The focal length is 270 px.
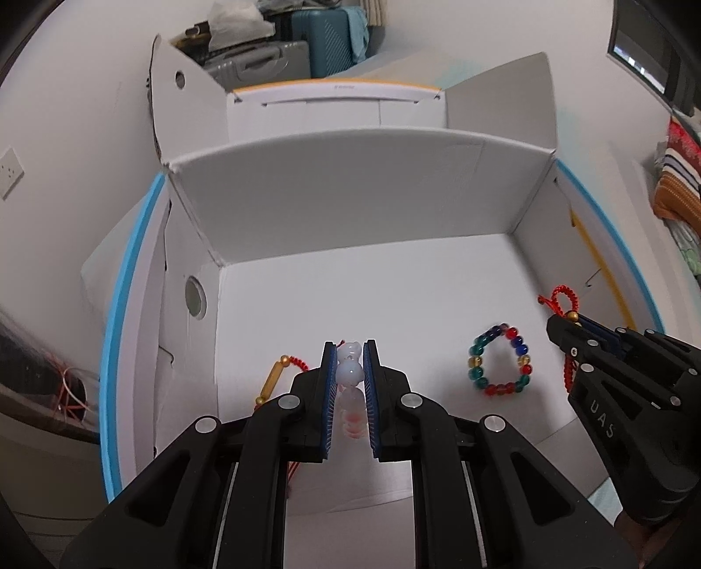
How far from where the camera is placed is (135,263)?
4.17 inches

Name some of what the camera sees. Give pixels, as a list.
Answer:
- multicoloured bead bracelet (499, 361)

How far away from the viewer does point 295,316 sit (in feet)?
0.710

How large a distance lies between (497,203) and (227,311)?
275 mm

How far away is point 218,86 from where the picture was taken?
0.819 feet

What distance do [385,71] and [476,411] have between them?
2.902 ft

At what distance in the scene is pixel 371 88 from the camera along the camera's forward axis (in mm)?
322

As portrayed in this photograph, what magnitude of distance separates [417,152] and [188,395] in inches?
9.00

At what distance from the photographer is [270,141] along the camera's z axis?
0.486ft

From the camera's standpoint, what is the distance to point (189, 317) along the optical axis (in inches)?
6.54

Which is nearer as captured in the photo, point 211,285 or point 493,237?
point 211,285

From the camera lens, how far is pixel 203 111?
0.208 meters

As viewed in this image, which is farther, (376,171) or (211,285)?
(211,285)

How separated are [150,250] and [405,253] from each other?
0.212 metres

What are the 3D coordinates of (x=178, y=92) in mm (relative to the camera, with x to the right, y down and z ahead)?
(-143, -165, 147)

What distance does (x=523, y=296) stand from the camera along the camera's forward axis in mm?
231

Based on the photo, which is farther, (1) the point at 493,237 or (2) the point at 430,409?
(1) the point at 493,237

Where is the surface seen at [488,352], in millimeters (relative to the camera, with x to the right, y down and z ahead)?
(117, 54, 199)
